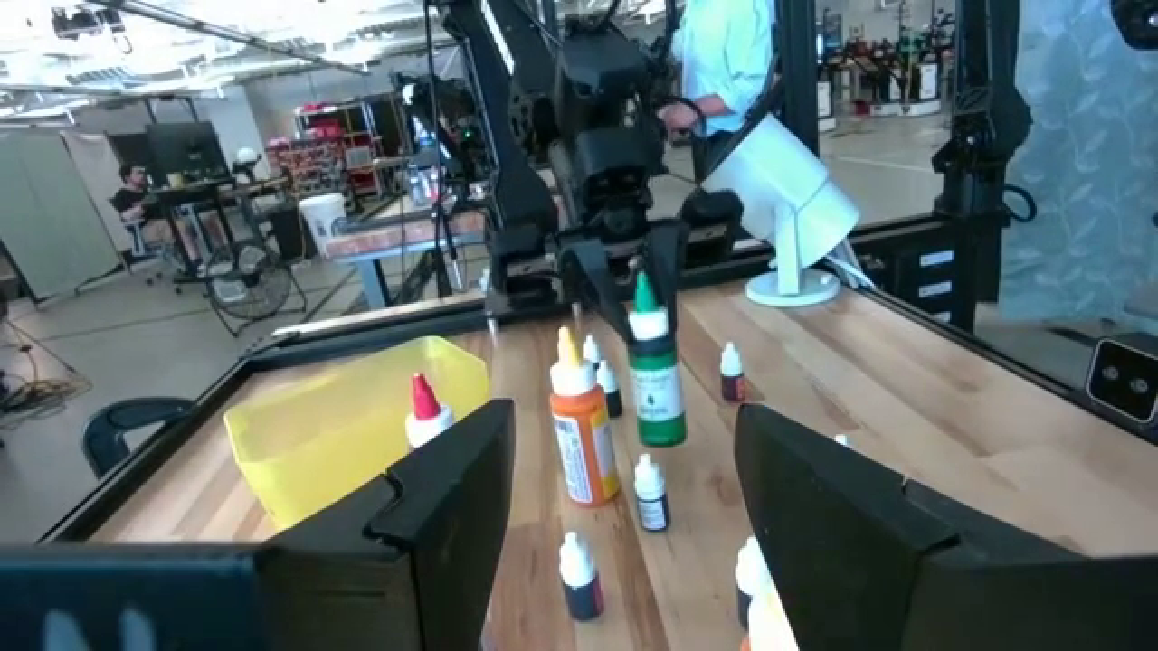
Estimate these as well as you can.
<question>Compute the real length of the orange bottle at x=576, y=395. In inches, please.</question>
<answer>4.7 in.</answer>
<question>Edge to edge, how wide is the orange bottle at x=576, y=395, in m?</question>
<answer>0.033 m.</answer>
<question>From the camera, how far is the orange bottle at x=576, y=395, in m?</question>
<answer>0.363 m.</answer>
